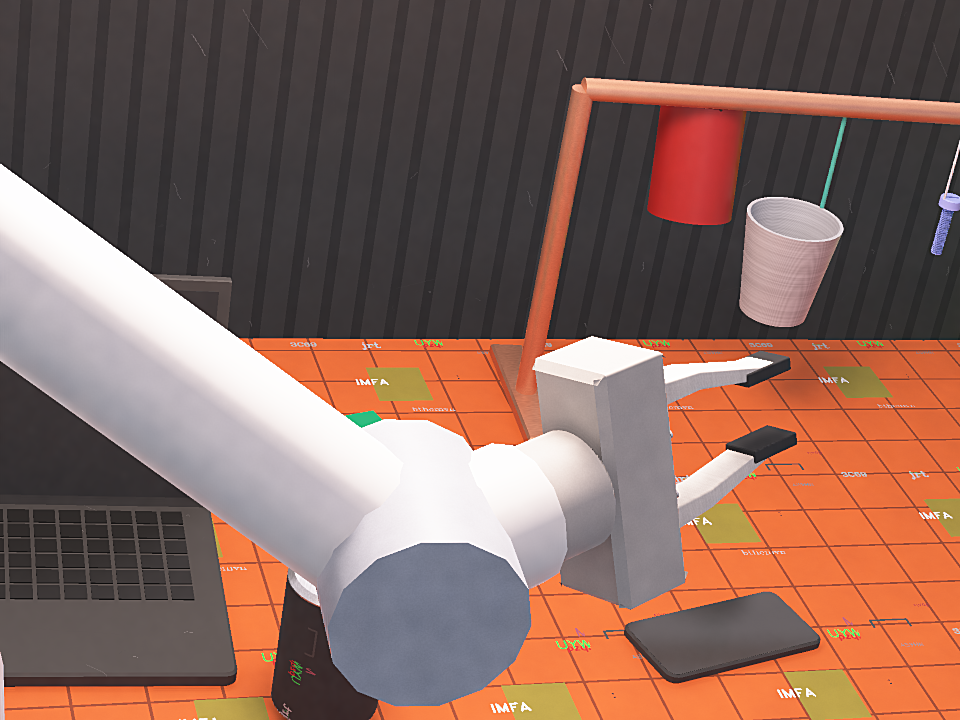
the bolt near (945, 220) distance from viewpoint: 6 ft
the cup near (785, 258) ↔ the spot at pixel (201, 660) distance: 2 ft
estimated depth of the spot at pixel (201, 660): 5 ft
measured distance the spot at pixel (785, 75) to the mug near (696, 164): 2 ft
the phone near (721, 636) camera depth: 5 ft
